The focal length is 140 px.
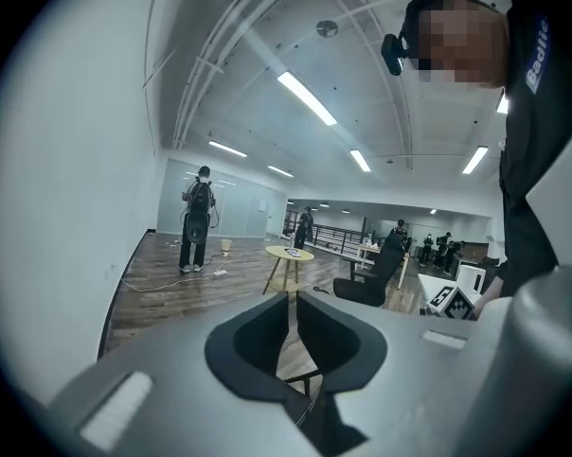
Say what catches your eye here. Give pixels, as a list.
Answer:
- chair leg (302, 377)

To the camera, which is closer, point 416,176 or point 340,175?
point 416,176

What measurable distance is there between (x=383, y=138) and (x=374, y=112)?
0.96 metres

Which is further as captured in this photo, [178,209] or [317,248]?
[317,248]

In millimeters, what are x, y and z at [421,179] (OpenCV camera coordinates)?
(4145, -1478, 3196)

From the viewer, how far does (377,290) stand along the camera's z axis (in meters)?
1.21

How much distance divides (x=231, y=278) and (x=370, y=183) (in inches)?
191.07

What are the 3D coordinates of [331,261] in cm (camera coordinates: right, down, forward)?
(136.1, 99.6, 409.0)

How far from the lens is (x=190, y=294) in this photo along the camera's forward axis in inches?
57.50

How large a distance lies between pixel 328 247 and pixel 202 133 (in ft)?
19.30

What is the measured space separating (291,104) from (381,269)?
3368 mm

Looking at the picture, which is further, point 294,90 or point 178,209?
point 178,209

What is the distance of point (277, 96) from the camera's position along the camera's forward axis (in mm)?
2243

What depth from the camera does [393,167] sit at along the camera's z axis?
3747 millimetres

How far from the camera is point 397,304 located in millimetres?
1845

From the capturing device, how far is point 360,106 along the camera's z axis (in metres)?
2.03

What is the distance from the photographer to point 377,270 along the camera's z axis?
142.5cm

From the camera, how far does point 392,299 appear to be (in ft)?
6.58
